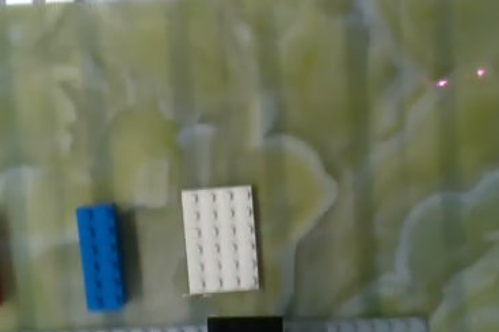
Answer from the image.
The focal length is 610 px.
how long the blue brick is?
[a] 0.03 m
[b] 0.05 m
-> b
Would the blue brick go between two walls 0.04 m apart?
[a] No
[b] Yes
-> b
